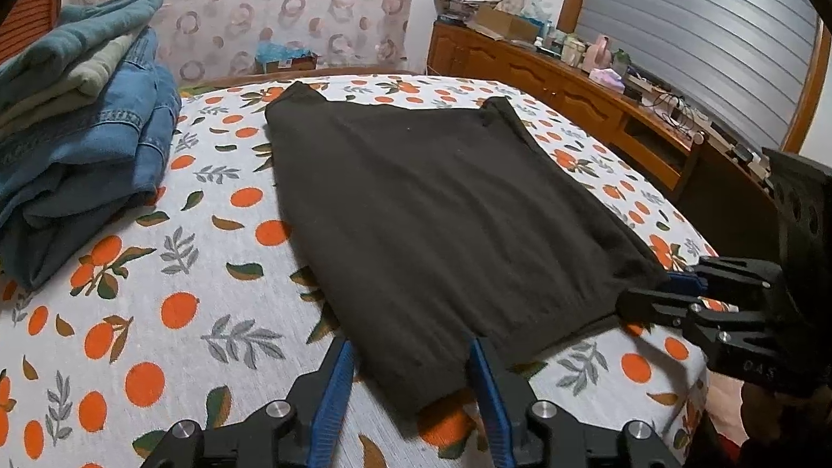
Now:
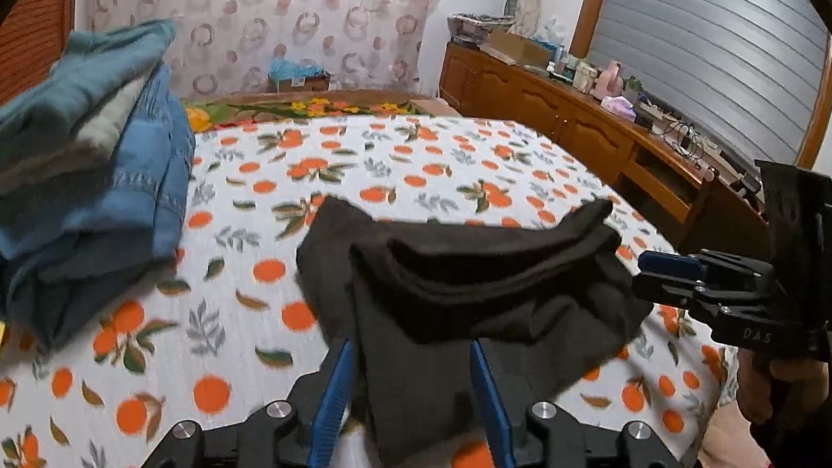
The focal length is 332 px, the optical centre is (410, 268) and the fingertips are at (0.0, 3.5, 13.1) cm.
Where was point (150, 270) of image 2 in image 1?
[130, 207]
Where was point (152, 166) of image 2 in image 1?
[137, 106]
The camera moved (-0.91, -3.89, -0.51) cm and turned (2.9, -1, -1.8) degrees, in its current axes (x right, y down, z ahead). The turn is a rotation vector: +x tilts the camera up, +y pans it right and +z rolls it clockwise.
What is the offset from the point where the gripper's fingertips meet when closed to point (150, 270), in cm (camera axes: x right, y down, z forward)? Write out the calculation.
Same point in image 1: (130, 207)
Lens distortion: too large to triangulate
Depth by eye ≈ 16.8 cm
Right of the camera ≈ -17.1 cm
Down from the camera ≈ 0.1 cm
Offset = (right, down, depth) - fingertips = (-17.1, 0.1, 16.8) - (0.0, 3.5, 13.1) = (-17.1, -3.4, 3.7) cm
Is that point where the fingertips would close? no
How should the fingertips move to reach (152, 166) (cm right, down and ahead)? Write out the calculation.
Same point in image 1: (137, 106)
Lens distortion: too large to triangulate
Depth by eye ≈ 15.1 cm
Right of the camera ≈ -16.0 cm
Down from the camera ≈ -6.3 cm
Offset = (right, down, depth) - fingertips = (-16.0, -6.3, 15.1) - (0.0, 3.5, 13.1) = (-16.0, -9.8, 2.0) cm
Is that point where the fingertips would close? no
